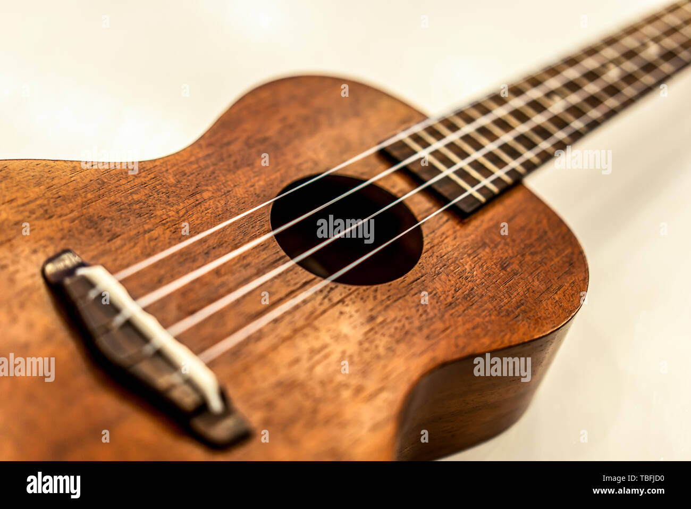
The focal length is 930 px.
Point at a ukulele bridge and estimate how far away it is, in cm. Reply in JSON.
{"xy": [144, 351], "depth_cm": 28.7}
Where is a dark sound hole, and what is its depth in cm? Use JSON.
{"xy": [358, 236], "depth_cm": 40.0}
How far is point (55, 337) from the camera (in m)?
0.289
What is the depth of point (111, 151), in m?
0.423
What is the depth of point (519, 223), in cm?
36.7
